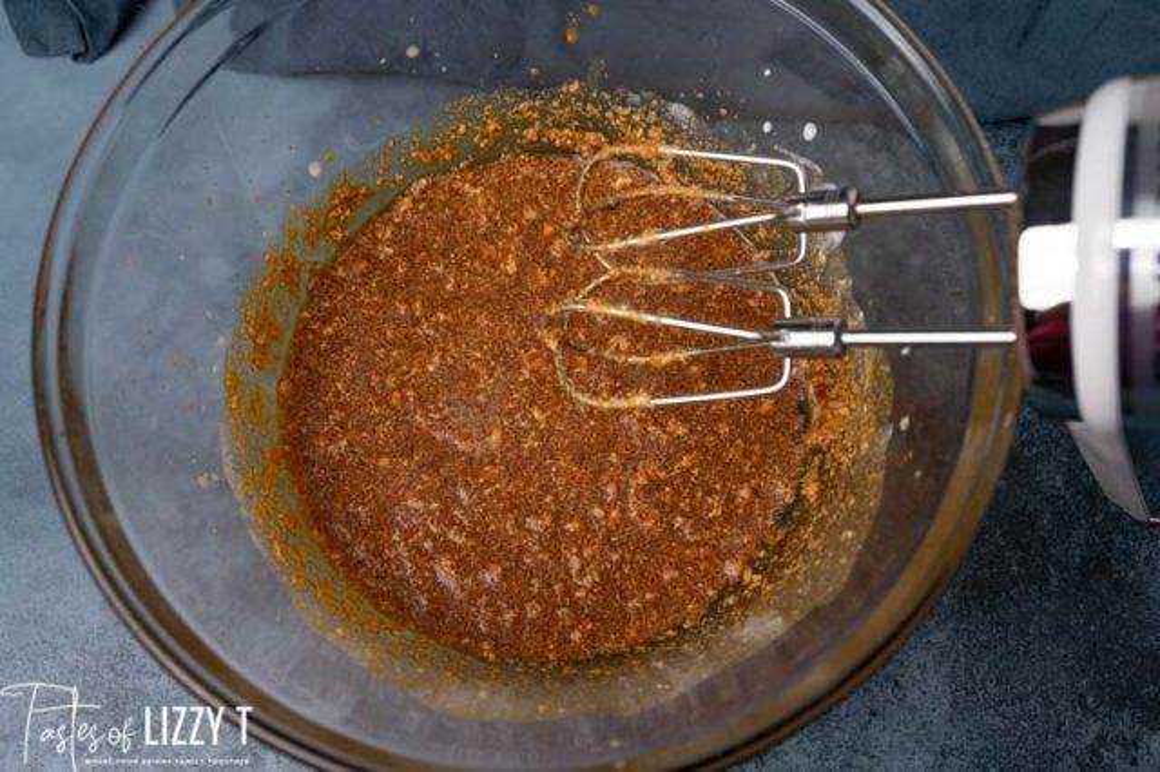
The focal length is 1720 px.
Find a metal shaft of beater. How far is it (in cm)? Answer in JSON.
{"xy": [843, 337], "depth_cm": 53.8}
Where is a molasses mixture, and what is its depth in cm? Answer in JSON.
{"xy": [513, 443], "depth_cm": 66.5}
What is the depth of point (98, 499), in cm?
63.0
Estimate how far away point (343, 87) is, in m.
0.691
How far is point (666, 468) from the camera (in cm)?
66.4
